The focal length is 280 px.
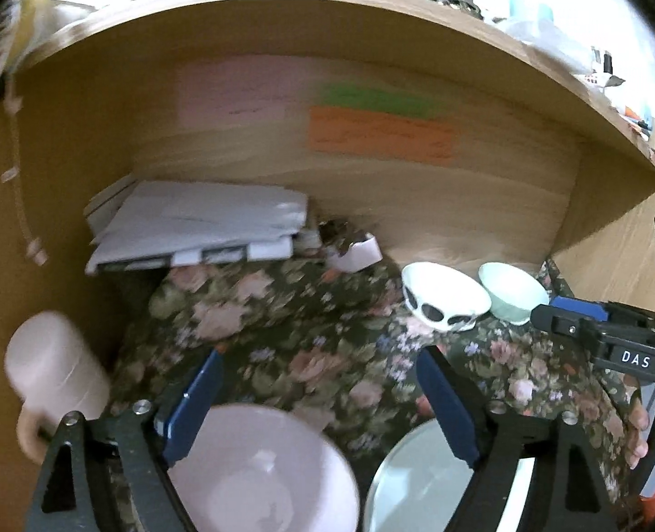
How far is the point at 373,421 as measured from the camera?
9.56 inches

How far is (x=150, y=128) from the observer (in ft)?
0.95

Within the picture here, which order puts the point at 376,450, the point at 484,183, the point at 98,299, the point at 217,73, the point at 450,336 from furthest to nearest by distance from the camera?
the point at 484,183
the point at 450,336
the point at 217,73
the point at 98,299
the point at 376,450

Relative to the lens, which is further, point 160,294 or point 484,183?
point 484,183

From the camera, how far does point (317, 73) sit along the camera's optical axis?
0.29m

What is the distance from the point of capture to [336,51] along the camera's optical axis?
0.27 m

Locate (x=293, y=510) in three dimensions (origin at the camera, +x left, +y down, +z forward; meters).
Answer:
(0.024, 0.184, 0.148)

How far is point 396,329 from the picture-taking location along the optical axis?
13.91 inches

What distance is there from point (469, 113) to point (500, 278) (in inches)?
11.81

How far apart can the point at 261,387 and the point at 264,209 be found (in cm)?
18.8

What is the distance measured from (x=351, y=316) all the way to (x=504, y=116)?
389mm

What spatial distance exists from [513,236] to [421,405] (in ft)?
1.22

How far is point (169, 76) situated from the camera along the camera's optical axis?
0.840 ft

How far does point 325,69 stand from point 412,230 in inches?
10.54

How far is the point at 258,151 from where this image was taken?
335 mm

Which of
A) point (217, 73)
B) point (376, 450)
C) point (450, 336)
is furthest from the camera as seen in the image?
point (450, 336)

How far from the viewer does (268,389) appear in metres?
0.27

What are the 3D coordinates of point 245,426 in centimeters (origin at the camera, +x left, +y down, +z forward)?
(6.6, 13.0, 19.2)

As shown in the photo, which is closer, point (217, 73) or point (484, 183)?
point (217, 73)

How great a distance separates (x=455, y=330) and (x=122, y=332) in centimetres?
44.3

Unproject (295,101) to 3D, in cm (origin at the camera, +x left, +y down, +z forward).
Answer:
(3.9, -20.6, 30.5)

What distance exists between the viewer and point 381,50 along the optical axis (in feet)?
0.89
